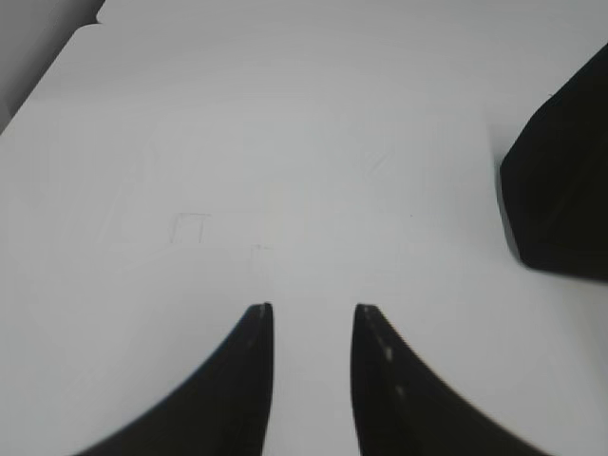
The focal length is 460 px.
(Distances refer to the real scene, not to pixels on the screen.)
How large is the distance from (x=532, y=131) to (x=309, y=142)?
0.188m

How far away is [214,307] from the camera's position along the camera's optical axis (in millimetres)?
317

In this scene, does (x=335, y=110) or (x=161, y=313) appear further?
(x=335, y=110)

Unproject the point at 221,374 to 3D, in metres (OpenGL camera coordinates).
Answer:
(-0.015, -0.028, -0.083)

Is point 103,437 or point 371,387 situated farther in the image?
point 103,437

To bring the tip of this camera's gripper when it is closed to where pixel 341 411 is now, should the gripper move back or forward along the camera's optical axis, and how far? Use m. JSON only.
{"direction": "forward", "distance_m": 0.158}

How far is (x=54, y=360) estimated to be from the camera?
28.5cm

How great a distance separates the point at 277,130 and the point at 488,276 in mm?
228

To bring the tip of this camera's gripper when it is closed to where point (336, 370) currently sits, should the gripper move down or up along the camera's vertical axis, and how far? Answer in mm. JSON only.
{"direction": "down", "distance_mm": 66}

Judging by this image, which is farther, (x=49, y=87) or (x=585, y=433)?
(x=49, y=87)

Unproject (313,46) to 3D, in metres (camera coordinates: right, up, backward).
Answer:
(0.008, 0.201, -0.557)

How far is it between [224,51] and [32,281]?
0.329 m

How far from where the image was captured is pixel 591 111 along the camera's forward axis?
0.304 meters

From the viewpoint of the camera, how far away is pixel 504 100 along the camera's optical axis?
1.651ft

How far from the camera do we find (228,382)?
8.1cm

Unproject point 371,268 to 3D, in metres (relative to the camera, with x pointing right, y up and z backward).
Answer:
(0.049, -0.040, -0.347)

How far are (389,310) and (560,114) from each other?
0.185 meters

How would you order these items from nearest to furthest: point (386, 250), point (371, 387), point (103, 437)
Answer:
1. point (371, 387)
2. point (103, 437)
3. point (386, 250)

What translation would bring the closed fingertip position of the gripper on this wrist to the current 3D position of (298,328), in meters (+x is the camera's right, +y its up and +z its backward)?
(-0.008, -0.043, -0.190)

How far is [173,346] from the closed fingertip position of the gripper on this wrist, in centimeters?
20.4

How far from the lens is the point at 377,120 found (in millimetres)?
467

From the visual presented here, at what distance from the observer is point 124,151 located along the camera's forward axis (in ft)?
1.353

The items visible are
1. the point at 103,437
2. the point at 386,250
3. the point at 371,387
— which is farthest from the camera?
the point at 386,250

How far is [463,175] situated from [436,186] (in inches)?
1.23

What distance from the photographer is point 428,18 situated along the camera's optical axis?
0.623 meters

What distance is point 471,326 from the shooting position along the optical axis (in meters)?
0.320

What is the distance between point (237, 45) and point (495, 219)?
34.9cm
